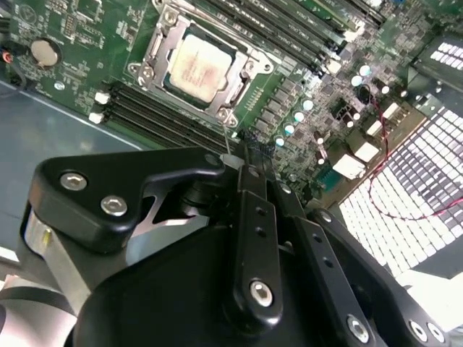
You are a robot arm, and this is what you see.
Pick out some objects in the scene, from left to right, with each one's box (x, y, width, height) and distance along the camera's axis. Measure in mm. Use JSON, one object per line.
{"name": "green motherboard", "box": [11, 0, 452, 192], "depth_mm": 230}
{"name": "black memory slot", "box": [118, 85, 107, 60], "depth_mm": 250}
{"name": "silver CPU processor", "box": [128, 0, 146, 127], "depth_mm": 220}
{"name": "black memory slot", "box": [206, 0, 116, 69], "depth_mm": 209}
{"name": "black memory slot", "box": [242, 0, 92, 57], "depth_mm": 206}
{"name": "black memory slot", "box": [263, 0, 81, 45], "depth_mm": 209}
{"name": "perforated metal panel", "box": [340, 108, 123, 168], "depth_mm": 192}
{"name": "red wire", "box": [368, 99, 95, 122], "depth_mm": 233}
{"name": "perforated metal panel", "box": [414, 33, 49, 59], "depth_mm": 196}

